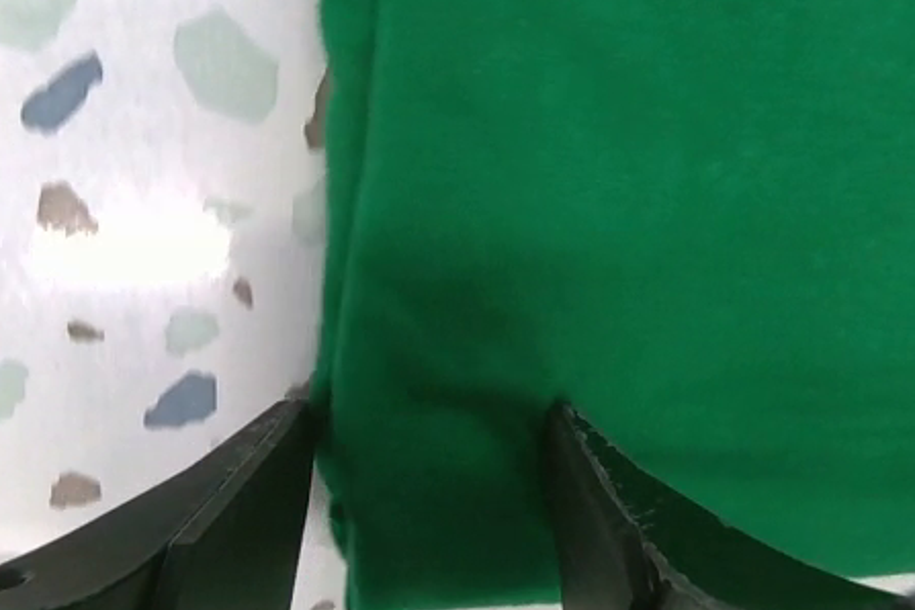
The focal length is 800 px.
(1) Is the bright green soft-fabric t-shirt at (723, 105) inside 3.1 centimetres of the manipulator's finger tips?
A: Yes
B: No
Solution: B
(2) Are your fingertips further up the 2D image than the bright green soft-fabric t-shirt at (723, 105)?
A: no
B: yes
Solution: A
